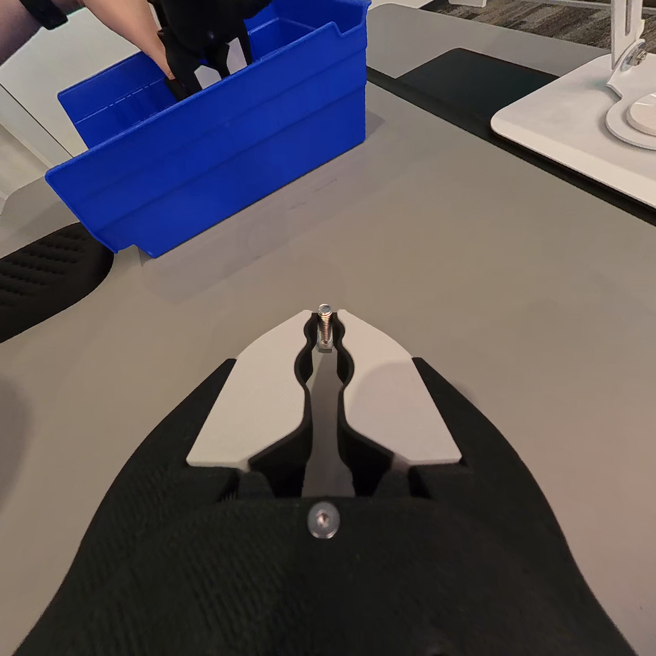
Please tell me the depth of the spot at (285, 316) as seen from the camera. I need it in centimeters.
~21.6 cm
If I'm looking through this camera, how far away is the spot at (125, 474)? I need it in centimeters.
~6.1 cm
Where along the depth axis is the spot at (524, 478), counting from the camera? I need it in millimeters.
~61 mm
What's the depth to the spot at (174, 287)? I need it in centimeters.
~26.2 cm
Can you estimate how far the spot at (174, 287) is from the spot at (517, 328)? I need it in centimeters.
~28.2 cm
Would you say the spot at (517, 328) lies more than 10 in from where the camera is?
no
